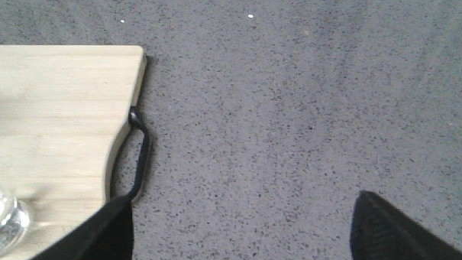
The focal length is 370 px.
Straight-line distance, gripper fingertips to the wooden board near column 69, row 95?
28.9 cm.
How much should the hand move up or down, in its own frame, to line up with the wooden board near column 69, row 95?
Down: 3.1 cm.
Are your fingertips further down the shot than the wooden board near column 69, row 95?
Yes.
